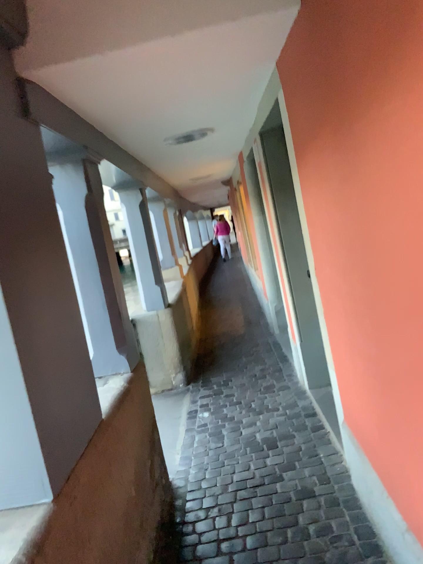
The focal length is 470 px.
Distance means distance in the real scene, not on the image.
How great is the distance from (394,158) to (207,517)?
1.98 metres

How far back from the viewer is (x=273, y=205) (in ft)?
11.7

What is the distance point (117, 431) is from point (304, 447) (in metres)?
1.30

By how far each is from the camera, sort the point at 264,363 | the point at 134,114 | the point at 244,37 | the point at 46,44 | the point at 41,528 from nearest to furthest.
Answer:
the point at 41,528
the point at 46,44
the point at 244,37
the point at 134,114
the point at 264,363

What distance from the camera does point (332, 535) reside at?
6.57 ft

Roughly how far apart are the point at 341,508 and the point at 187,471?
3.22ft

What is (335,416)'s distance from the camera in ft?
9.92

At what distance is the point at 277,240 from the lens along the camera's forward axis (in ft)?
11.7

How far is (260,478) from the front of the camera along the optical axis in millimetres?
2549

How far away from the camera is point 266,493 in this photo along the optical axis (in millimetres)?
2395

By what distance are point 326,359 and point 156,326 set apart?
1.64 m

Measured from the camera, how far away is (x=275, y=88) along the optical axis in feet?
7.62

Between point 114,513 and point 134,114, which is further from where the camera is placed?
point 134,114

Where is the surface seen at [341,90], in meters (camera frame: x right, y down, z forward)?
(0.36, -0.51, 1.29)

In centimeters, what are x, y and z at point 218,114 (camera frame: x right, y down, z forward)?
(5, -98, 285)

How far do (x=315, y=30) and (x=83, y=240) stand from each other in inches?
57.8

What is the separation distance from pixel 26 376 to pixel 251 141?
3081 mm

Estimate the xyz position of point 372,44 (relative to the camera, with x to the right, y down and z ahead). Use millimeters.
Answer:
(346, -495, 1007)

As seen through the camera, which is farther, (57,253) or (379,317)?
(57,253)

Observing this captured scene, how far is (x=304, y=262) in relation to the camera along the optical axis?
338 cm

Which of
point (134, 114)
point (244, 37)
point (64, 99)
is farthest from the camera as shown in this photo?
point (134, 114)

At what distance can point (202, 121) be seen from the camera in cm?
295

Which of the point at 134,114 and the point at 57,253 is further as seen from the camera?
the point at 134,114
